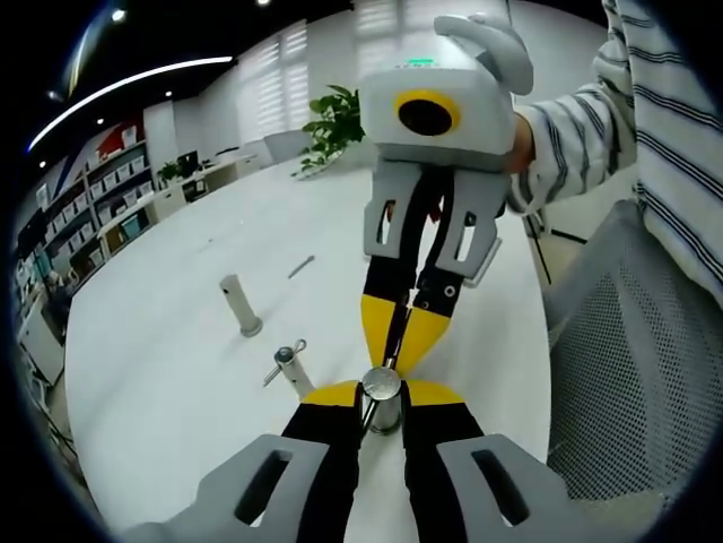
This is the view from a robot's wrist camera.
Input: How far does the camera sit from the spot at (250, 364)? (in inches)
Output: 7.5 in.
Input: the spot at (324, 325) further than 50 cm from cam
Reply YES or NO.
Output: NO.
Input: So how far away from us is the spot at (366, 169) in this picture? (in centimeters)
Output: 81.4 cm.
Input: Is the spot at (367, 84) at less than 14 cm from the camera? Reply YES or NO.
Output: YES.
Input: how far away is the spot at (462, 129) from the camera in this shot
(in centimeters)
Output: 8.5 cm.
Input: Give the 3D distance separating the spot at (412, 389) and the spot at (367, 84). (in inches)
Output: 5.4 in.
